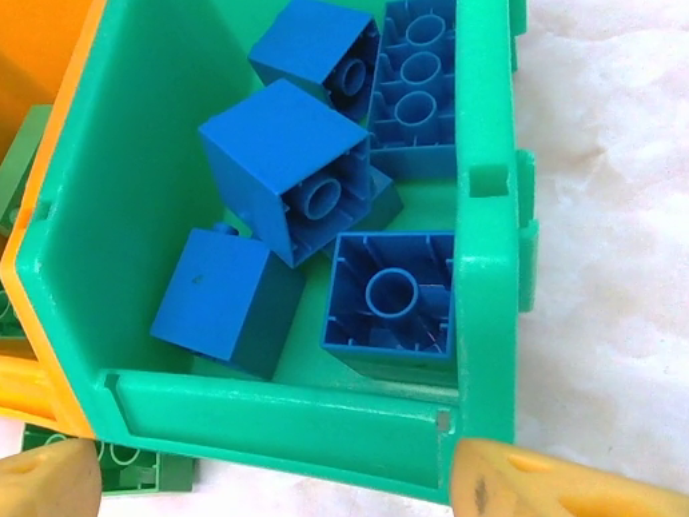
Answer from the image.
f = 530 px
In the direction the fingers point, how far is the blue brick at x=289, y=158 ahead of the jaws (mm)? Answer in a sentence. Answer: Along the tool axis, the blue brick at x=289, y=158 sits beyond the tool tip by 67 mm.
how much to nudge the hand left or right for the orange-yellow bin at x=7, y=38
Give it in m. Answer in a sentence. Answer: Relative to the jaws, the side-to-side position of the orange-yellow bin at x=7, y=38 is 0.124 m to the left.
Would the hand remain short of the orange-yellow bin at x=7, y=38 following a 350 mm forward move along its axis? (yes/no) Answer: No
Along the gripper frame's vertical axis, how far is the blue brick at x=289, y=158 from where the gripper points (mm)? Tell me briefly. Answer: It's 38 mm up in the gripper's frame.
